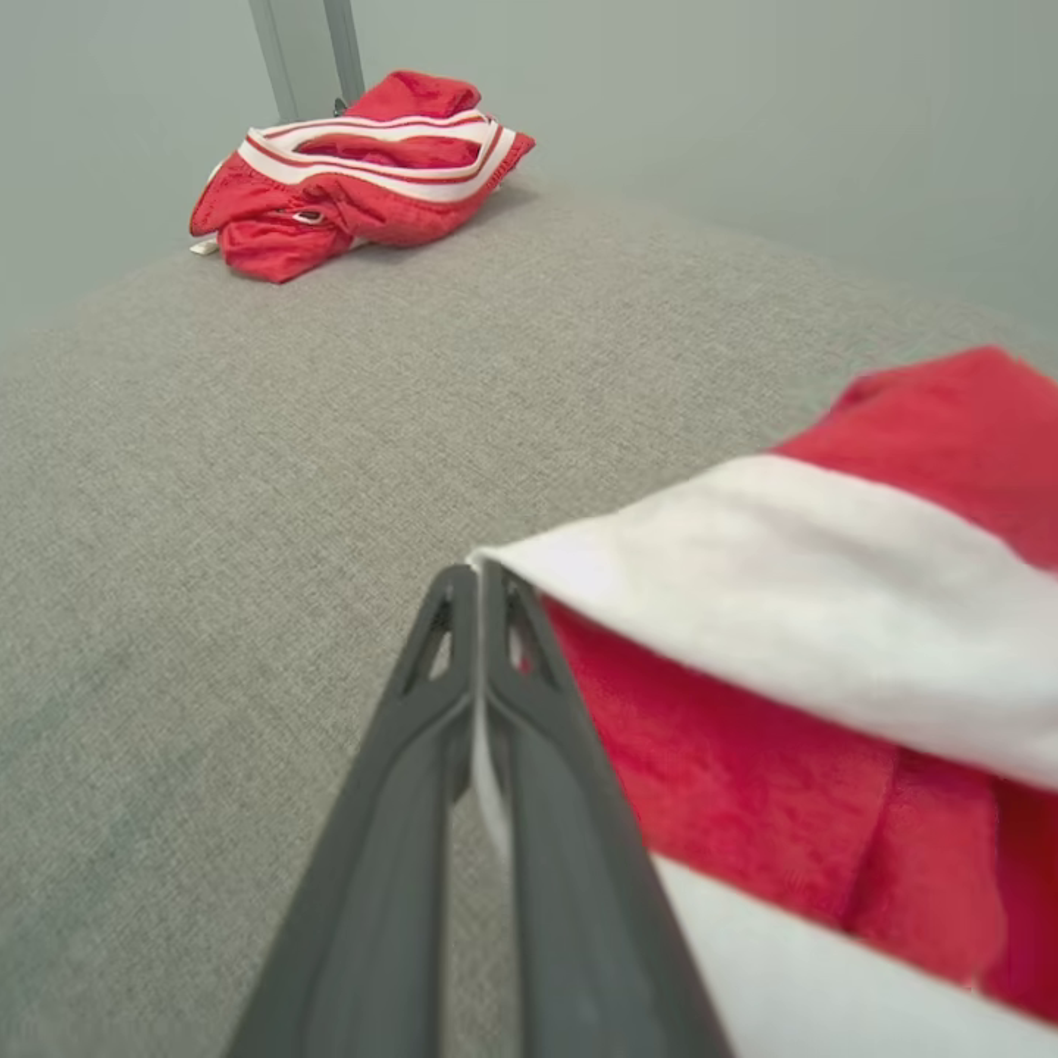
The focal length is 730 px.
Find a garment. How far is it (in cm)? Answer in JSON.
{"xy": [378, 174], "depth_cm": 39.1}
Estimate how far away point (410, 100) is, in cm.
43.0
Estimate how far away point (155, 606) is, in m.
0.248
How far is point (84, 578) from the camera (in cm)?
26.3
